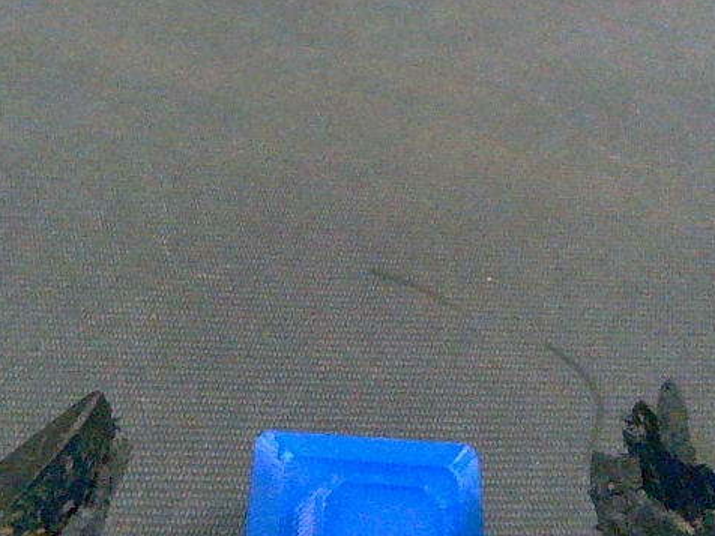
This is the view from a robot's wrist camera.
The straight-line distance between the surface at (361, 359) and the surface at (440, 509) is 10.8 centimetres.
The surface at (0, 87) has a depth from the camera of 26.1 centimetres.
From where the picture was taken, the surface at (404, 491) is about 9.8 centimetres away.
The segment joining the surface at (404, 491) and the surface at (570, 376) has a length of 13.1 centimetres.
